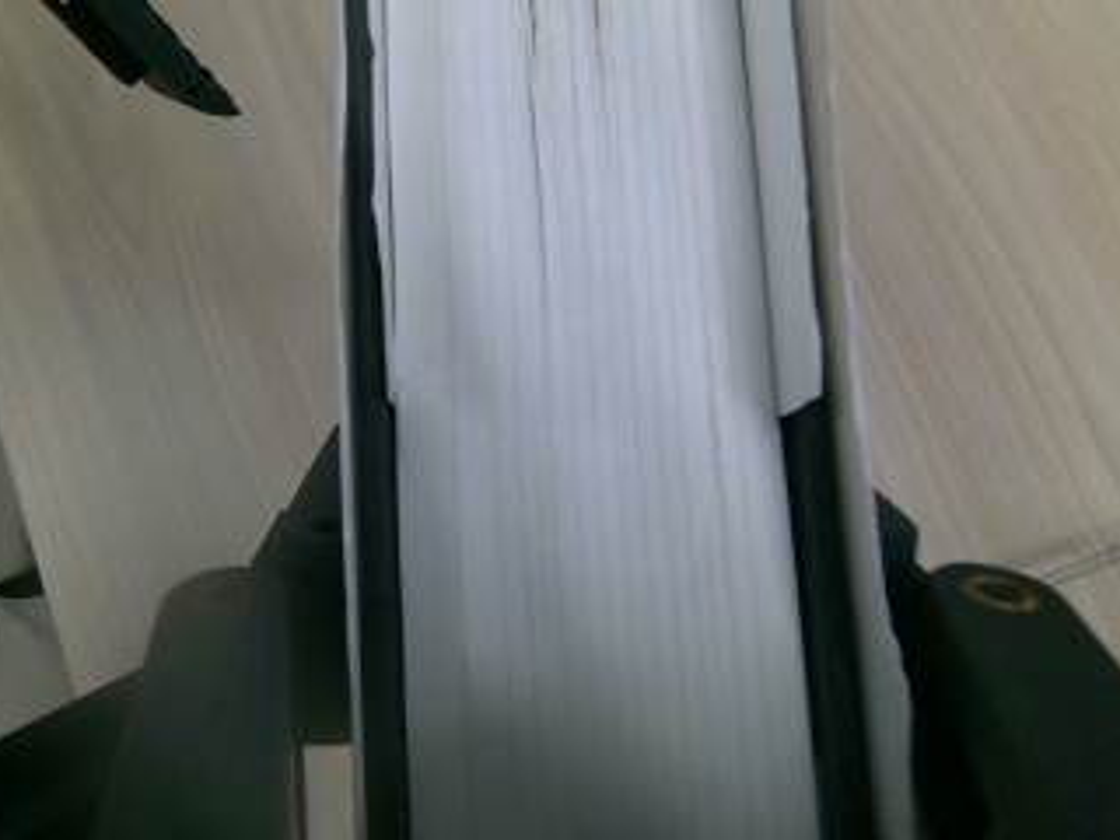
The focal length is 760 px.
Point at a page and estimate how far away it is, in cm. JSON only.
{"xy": [610, 698], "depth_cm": 7.1}
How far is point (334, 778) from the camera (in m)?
0.256
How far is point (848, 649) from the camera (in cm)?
7.2
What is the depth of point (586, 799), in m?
0.071
